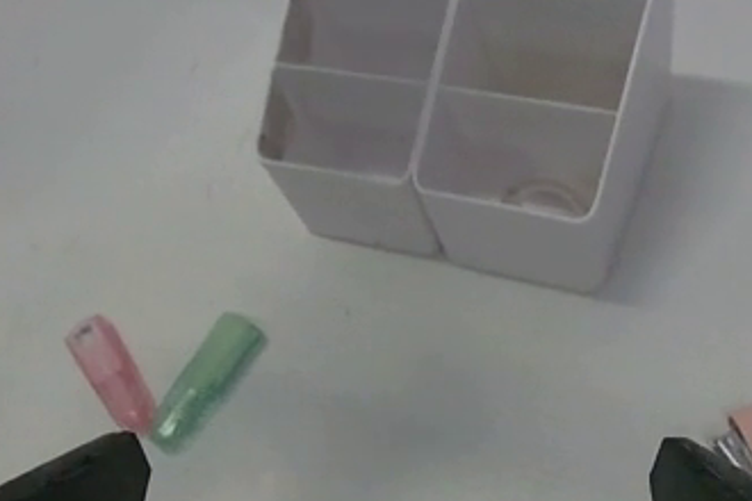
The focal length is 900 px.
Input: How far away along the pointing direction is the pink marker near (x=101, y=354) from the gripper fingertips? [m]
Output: approximately 0.246 m
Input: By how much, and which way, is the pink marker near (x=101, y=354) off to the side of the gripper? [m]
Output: left: 0.184 m
